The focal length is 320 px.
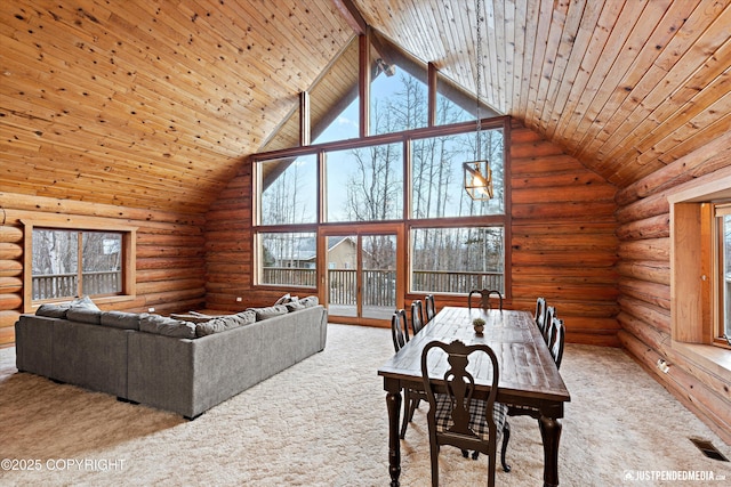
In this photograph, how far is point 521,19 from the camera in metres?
2.71

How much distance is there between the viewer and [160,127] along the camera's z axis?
5.39 meters

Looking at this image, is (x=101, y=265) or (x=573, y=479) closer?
(x=573, y=479)

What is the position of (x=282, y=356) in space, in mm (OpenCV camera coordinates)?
(-1005, 1373, 3938)

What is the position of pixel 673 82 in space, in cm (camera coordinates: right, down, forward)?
(216, -113, 227)

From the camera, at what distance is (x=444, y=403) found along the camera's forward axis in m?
2.18

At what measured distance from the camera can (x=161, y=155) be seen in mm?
5977

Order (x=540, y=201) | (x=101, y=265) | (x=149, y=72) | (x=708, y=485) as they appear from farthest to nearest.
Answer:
(x=101, y=265), (x=540, y=201), (x=149, y=72), (x=708, y=485)

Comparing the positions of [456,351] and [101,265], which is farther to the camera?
[101,265]

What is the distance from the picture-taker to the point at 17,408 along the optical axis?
3.02 m

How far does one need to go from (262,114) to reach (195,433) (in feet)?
19.1

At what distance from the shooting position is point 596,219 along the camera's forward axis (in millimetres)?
5000

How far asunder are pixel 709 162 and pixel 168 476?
468cm

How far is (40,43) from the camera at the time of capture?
3527mm

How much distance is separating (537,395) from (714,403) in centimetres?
209

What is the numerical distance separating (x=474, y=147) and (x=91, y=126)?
20.0ft

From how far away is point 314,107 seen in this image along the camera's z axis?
728 centimetres

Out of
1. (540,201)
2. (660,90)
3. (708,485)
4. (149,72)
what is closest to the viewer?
(708,485)

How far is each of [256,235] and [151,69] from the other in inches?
158

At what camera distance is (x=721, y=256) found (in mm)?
3100

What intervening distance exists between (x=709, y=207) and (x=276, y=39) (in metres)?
6.11

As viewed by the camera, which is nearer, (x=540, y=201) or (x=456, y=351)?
(x=456, y=351)

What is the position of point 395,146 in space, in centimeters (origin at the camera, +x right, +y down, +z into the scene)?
(61, -196, 654)
